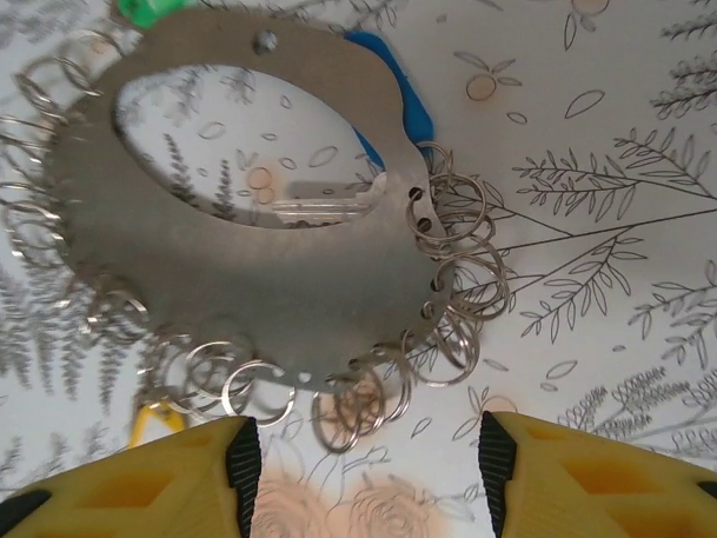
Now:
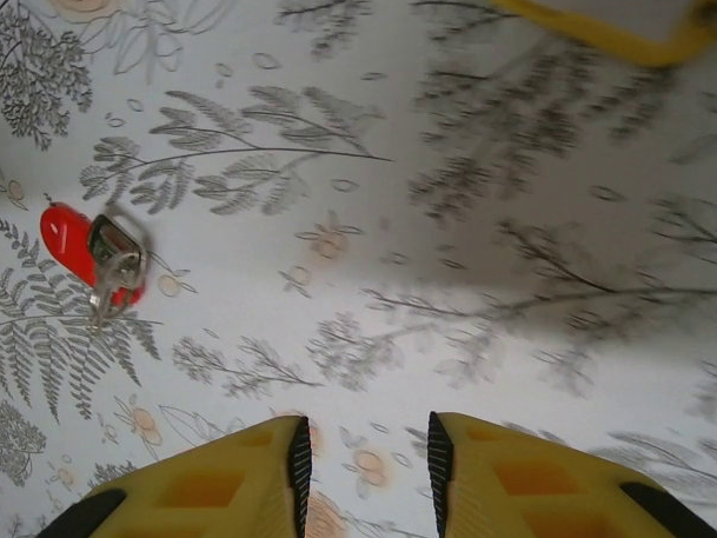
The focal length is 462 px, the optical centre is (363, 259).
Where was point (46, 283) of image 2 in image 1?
out of view
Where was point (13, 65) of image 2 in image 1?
out of view
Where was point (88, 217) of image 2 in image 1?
out of view
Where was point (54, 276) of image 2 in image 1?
out of view
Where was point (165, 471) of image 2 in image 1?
on the gripper
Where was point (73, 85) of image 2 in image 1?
out of view
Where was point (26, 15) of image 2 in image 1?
out of view
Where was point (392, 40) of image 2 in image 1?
out of view
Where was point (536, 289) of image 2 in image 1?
out of view
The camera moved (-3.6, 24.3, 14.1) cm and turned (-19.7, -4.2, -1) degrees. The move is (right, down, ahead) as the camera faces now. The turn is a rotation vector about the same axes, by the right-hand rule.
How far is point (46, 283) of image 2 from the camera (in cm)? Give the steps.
Same point in image 1: out of view, so can't triangulate
Depth by eye: about 18.0 cm
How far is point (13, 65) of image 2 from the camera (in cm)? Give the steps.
Same point in image 1: out of view, so can't triangulate
Depth by eye: about 15.0 cm
